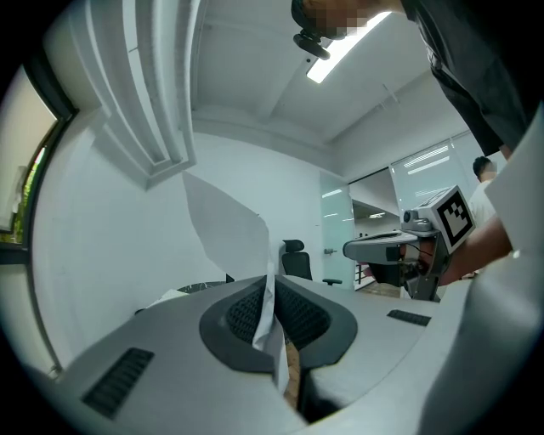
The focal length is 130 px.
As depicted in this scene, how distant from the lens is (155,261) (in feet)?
3.507

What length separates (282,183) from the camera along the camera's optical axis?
1930 millimetres

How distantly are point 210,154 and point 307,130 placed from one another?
7.157ft

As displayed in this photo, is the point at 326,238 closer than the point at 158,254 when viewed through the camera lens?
No

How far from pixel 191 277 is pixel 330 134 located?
3.597m

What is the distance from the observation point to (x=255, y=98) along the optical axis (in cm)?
172.7

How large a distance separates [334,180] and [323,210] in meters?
0.800

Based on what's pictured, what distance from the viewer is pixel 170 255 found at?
3.799 feet

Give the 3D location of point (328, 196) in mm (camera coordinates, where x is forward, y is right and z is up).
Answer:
(2300, 1077, 369)

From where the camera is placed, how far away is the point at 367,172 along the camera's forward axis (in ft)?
6.884

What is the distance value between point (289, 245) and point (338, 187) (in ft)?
5.813

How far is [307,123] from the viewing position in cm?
235.2

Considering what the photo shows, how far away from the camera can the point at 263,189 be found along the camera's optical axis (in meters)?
1.770

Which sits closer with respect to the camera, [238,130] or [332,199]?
[238,130]

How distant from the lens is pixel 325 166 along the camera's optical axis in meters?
2.497

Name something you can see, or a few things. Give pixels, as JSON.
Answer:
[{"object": "sheet", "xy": [229, 228]}]

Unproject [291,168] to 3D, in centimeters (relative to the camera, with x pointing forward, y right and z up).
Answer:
(206.6, 34.0, 80.0)

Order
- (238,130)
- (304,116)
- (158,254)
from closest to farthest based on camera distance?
(158,254), (238,130), (304,116)
